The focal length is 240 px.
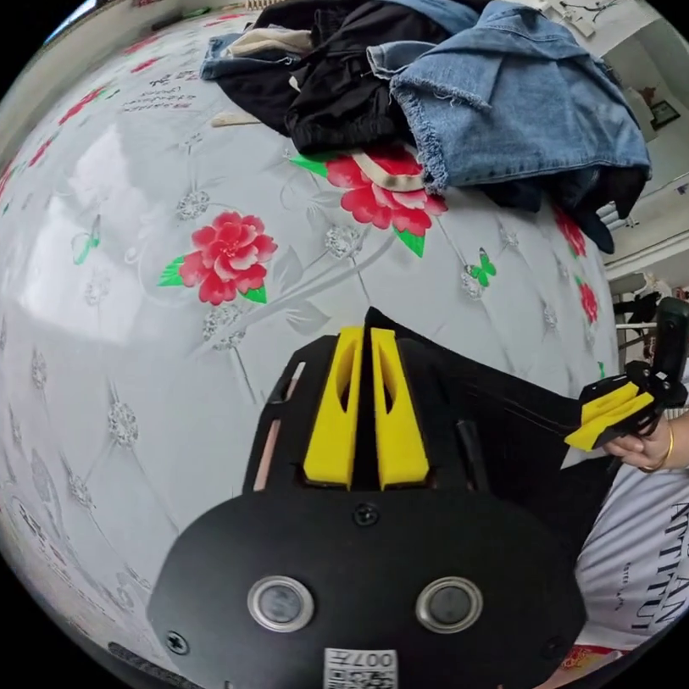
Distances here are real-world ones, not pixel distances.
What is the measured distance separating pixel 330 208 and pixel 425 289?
0.463 ft

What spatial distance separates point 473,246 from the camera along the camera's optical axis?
0.919ft

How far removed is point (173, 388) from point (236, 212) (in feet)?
0.614

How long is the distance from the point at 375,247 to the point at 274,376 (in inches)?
6.67

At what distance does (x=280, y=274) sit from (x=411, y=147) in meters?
0.298

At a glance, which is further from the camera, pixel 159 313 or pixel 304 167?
pixel 304 167

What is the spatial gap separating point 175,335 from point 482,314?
1.107ft

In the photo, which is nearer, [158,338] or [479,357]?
[158,338]

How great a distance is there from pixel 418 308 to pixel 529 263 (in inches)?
10.07

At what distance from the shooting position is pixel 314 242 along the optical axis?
232mm

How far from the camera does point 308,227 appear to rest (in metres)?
0.233

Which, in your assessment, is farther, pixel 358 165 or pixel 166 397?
pixel 358 165

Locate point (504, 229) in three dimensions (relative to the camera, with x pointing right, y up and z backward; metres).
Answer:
(0.261, 0.190, -0.307)

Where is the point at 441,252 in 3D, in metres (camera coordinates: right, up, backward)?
(0.118, 0.114, -0.264)

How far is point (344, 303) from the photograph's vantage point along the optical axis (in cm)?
22.8

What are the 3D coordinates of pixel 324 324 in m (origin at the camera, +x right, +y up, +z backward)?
(-0.019, 0.019, -0.221)

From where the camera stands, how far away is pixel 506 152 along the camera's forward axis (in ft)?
0.705

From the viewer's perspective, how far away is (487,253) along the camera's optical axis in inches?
11.22

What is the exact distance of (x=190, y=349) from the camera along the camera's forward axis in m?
0.192

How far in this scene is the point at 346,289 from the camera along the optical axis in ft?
0.757

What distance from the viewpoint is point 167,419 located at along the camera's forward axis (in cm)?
17.8
